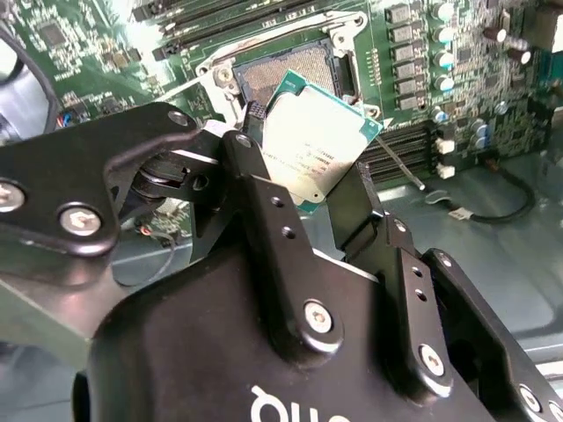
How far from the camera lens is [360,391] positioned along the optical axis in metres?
0.07

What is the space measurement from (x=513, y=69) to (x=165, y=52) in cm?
21.2

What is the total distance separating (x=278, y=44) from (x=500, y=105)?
15.0 cm

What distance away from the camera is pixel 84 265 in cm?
6.1

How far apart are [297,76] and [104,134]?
0.08m

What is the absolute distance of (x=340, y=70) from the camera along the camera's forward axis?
0.21 metres

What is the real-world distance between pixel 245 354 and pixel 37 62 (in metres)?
0.23

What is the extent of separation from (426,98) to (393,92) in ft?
0.07

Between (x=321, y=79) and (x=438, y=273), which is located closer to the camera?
(x=438, y=273)

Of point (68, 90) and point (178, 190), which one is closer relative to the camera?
point (178, 190)

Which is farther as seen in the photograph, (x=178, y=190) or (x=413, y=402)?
(x=178, y=190)

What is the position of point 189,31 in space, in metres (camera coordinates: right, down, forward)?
(-0.051, -0.101, 0.195)

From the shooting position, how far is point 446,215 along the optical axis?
9.16 inches

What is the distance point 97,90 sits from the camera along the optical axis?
8.53 inches

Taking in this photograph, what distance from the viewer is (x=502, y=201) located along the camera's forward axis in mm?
223

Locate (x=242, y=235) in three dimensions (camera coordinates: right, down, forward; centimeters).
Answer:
(-1.0, 0.7, 9.0)

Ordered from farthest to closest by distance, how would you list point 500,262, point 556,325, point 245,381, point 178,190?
point 500,262 → point 556,325 → point 178,190 → point 245,381

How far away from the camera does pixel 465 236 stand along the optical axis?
21.5cm

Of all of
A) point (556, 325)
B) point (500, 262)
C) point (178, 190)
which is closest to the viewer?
point (178, 190)

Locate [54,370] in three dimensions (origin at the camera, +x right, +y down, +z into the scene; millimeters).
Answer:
(-147, 105, 225)

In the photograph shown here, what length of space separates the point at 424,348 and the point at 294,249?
35 mm

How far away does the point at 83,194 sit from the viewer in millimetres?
66

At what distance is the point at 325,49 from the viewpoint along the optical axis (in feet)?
0.66
